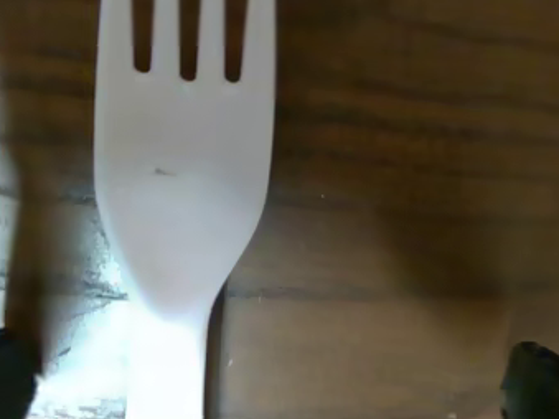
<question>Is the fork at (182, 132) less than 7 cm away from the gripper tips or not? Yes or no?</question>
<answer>yes</answer>
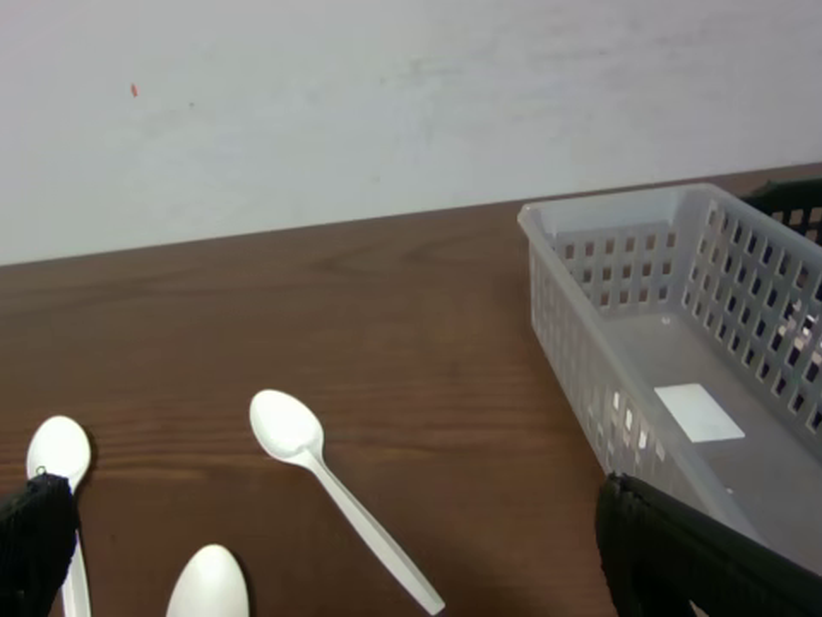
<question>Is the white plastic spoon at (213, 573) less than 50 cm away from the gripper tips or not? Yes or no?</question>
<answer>yes</answer>
